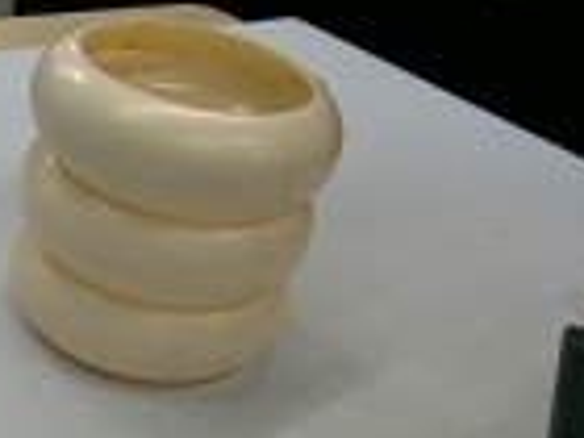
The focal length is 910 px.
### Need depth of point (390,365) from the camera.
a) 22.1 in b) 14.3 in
b)

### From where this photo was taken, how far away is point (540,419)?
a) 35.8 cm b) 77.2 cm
a)

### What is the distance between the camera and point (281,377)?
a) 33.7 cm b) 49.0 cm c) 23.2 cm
a)

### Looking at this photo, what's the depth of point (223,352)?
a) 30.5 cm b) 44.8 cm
a)

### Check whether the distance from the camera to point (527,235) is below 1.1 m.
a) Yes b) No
a)

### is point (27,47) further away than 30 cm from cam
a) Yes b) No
a)

